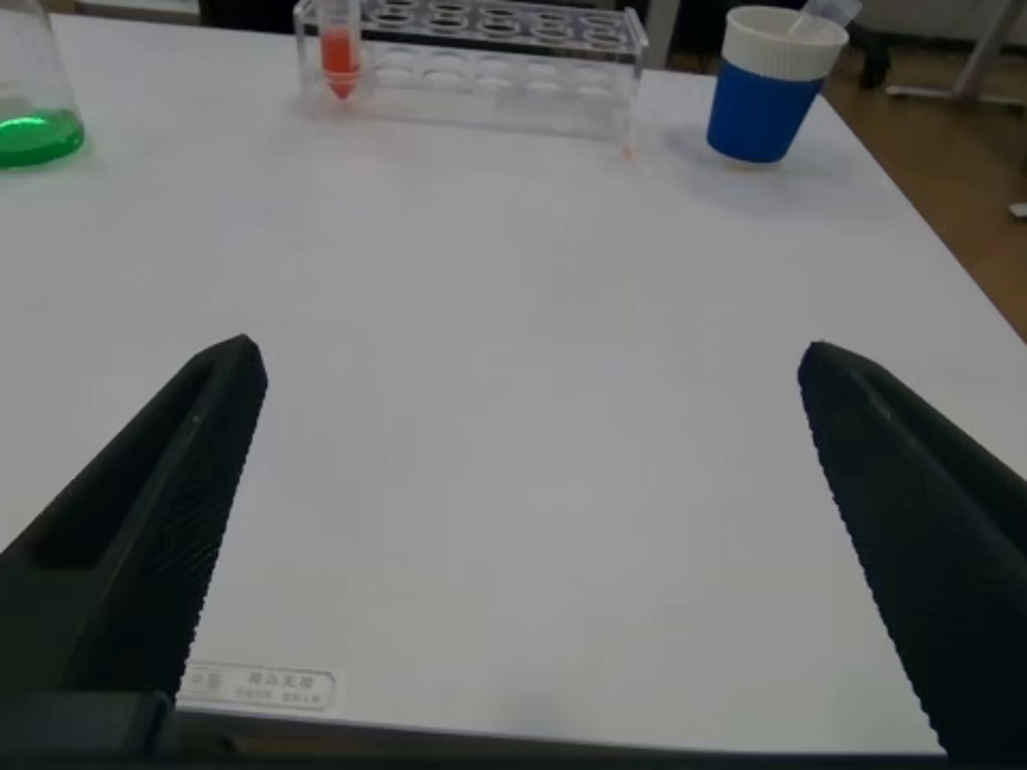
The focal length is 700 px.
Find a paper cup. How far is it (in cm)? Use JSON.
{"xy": [777, 65], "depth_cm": 44.3}
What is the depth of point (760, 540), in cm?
27.1
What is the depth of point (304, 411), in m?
0.300
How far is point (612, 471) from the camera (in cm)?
29.0
